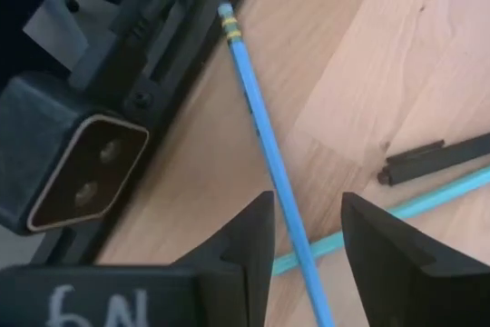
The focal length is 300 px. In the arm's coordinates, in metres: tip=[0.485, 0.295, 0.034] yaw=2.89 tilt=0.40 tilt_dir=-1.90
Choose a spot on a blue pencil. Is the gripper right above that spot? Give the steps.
Blue pencil: pixel (293, 222)
Going straight down, the gripper lands at: (297, 204)
Offset right in the image ≈ -0.002 m
Offset up in the image ≈ -0.008 m
Image right, in the arm's axes = (cos(yaw), sin(yaw)) = (cos(2.89), sin(2.89)) = (-0.969, 0.249)
Image up, in the arm's axes = (-sin(yaw), cos(yaw)) = (-0.249, -0.969)
Move = offset right · image right + offset up · image up = -0.002 · (-0.969, 0.249) + (-0.008) · (-0.249, -0.969) = (0.004, 0.007) m
New position = tip + move = (0.485, 0.295) + (0.004, 0.007) = (0.489, 0.302) m
Length of the move = √(0.004² + 0.007²) = 0.008 m
Lined up (within 0.02 m)? 0.008 < 0.02, so yes
